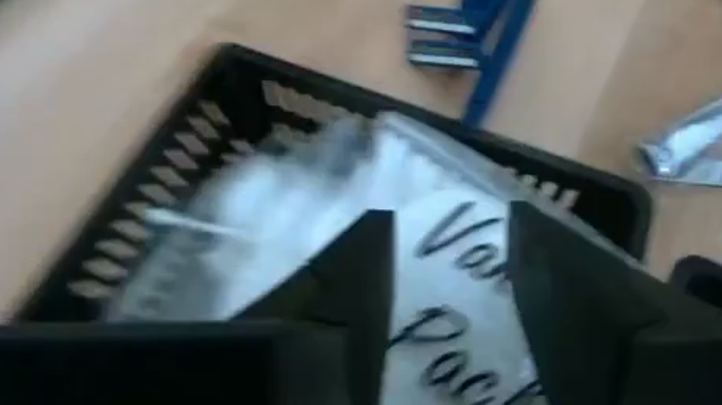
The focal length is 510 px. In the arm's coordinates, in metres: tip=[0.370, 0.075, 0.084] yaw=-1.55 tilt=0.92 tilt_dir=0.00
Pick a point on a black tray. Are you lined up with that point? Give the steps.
Black tray: at (256, 95)
Spot straight below the gripper: (444, 236)
Offset right in the image ~ -0.061 m
Offset up in the image ~ 0.065 m
Image right, in the arm's axes = (cos(yaw), sin(yaw)) = (cos(-1.55), sin(-1.55)) = (0.021, -1.000)
Image up, in the arm's axes = (-sin(yaw), cos(yaw)) = (1.000, 0.021)
Move = offset right * image right + offset up * image up = -0.061 * (0.021, -1.000) + 0.065 * (1.000, 0.021) = (0.064, 0.062) m
Goal = tip + move = (0.370, 0.075) + (0.064, 0.062) = (0.434, 0.137) m
Distance to move = sqrt(0.064**2 + 0.062**2) = 0.089 m
Lined up (within 0.02 m)? 0.089 >= 0.02, so no
